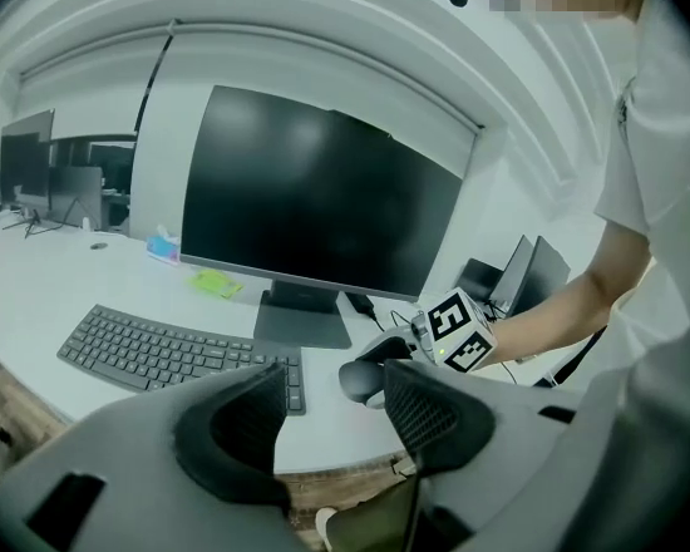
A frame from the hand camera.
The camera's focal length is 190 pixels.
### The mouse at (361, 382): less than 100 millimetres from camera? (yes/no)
no

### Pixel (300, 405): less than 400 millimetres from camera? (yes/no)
yes

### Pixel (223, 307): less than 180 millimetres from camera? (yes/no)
no

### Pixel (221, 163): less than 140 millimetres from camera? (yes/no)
no

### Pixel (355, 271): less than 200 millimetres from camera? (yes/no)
no

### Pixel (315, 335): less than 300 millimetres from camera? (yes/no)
no

